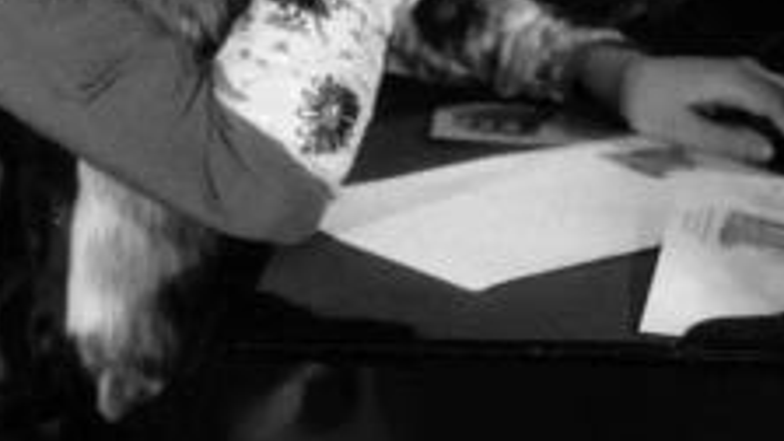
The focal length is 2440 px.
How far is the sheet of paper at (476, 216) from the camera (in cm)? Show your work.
Edges: (331, 241), (670, 169)
True span ≈ 25.1 cm
Apparent span = √((670 - 331)² + (241 - 169)²) = 347 px
Distance = focal length × true span / apparent span = 2440 × 25.1 / 347 = 176.5 cm
